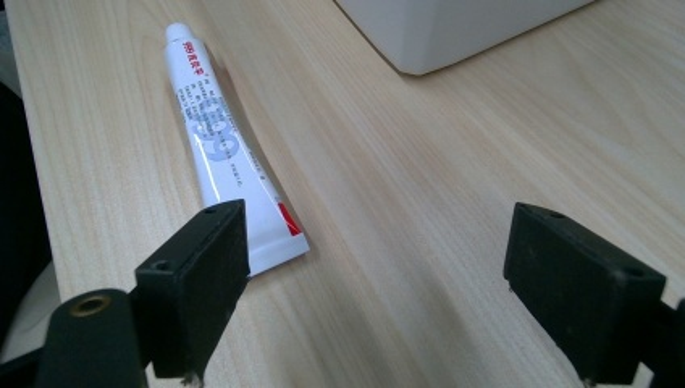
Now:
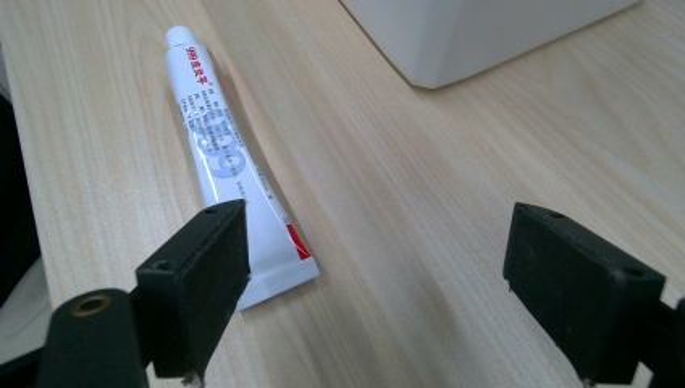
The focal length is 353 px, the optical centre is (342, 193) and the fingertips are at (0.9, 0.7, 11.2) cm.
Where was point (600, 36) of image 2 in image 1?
[584, 21]
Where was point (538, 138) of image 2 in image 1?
[524, 119]
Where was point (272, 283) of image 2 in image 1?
[264, 258]
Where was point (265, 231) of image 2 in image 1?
[258, 209]
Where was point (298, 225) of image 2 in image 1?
[289, 203]
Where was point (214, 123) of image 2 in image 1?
[209, 110]
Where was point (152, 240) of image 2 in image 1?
[152, 222]
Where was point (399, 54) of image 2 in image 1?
[387, 42]
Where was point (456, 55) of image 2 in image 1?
[440, 42]
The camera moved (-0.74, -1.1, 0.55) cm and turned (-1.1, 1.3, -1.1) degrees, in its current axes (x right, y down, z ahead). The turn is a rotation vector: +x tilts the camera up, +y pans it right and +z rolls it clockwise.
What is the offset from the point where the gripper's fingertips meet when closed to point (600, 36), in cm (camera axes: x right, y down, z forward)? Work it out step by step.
In image 1: (584, 21)
Lens distortion: small
Corrected for the turn = (584, 21) rotated by (1.1, -1.3, 1.1) degrees = (578, 20)
Shift in x = 578 - 600 = -22 px
Pixels from centre = 578 - 342 = 236 px
Depth = (focal length · move right - pixels from centre · move ahead) / shift = (353 · (-0.74) - 236 · 0.55) / (-22) = (-261.22 - 129.8) / (-22) = -391.02 / (-22) = 17.8 cm
Right of the camera ≈ 13.2 cm
Down from the camera ≈ -8.0 cm
Offset = (right, down, depth) - fingertips = (13.2, -8.0, 17.8) - (0.9, 0.7, 11.2) = (12.3, -8.7, 6.6) cm
Between the fingers? no
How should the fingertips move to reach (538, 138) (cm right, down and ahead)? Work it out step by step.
In image 1: (524, 119)
Lens distortion: small
Corrected for the turn = (524, 119) rotated by (1.1, -1.3, 1.1) degrees = (516, 116)
Shift in x = 516 - 538 = -22 px
Pixels from centre = 516 - 342 = 174 px
Depth = (focal length · move right - pixels from centre · move ahead) / shift = (353 · (-0.74) - 174 · 0.55) / (-22) = (-261.22 - 95.7) / (-22) = -356.92 / (-22) = 16.2 cm
Right of the camera = (x - centre x) · depth / focal length = (538 - 342) · 16.2 / 353 = 9.0 cm
Down from the camera = (y - centre y) · depth / focal length = (138 - 193) · 16.2 / 353 = -2.5 cm
Offset = (right, down, depth) - fingertips = (9.0, -2.5, 16.2) - (0.9, 0.7, 11.2) = (8.1, -3.2, 5.0) cm
Between the fingers? no
